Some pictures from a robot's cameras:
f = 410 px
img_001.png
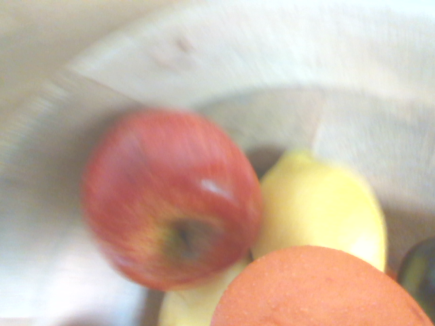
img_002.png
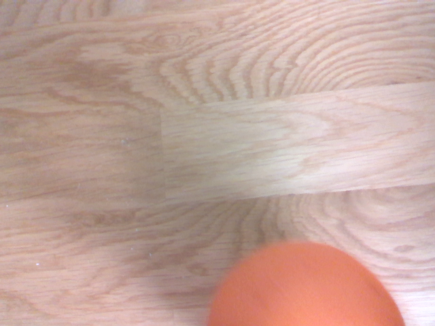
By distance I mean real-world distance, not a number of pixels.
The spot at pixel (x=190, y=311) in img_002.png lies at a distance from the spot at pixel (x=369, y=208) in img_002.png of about 10.3cm.
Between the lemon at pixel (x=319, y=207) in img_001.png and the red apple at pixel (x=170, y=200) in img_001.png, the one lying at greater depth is the lemon.
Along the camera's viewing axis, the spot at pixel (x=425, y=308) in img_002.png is 20.2cm out.
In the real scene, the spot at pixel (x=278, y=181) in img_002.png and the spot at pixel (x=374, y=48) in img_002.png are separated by 8.2cm, point to point.
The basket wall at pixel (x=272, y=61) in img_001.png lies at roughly 19.2cm from the camera.
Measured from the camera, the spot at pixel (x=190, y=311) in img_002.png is 20.9cm away.
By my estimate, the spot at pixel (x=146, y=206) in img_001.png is 15.8cm from the camera.
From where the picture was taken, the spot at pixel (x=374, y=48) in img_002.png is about 21.0cm away.
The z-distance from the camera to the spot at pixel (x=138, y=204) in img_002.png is 21.2cm.
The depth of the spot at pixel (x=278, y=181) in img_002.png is 21.0cm.
